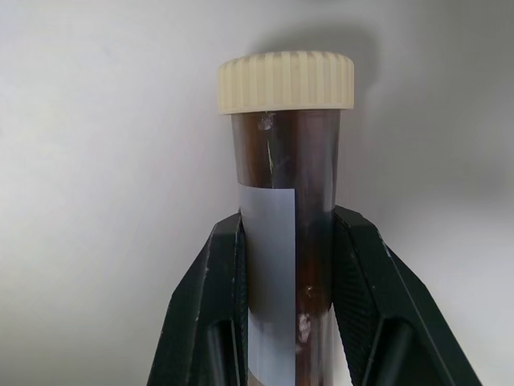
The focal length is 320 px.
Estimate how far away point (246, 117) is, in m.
0.072
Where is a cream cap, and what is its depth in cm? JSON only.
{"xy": [291, 80], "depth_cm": 6.6}
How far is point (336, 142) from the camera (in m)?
0.076
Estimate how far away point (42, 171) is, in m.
0.103
